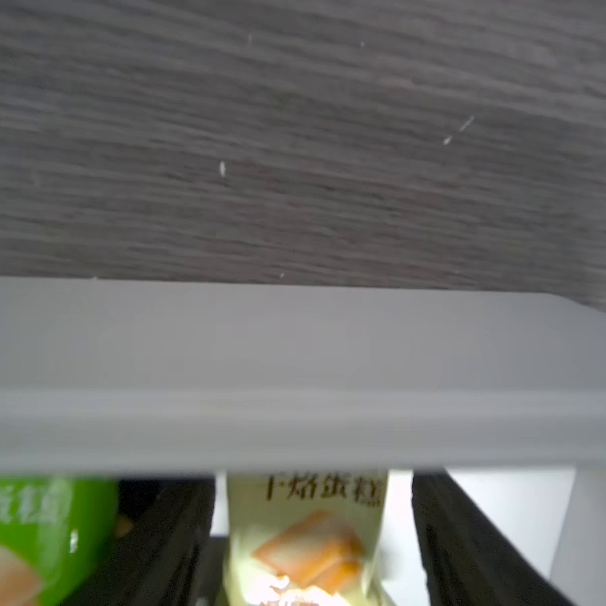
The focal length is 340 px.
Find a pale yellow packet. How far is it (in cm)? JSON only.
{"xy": [305, 518], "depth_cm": 7.7}
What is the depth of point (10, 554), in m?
0.062
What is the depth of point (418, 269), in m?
0.089
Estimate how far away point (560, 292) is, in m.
0.093
